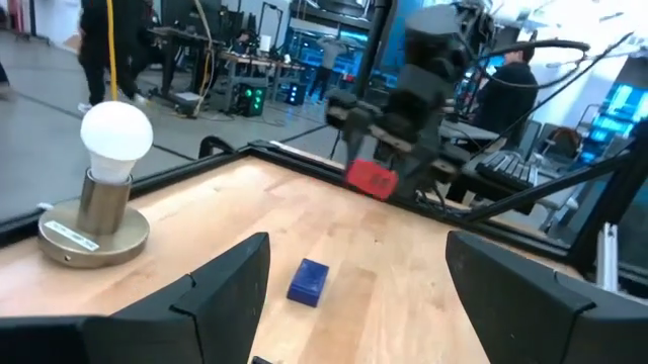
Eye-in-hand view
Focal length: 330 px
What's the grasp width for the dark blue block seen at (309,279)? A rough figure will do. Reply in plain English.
My estimate is 3 centimeters.
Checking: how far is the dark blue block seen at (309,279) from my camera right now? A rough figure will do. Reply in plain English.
37 centimeters, roughly.
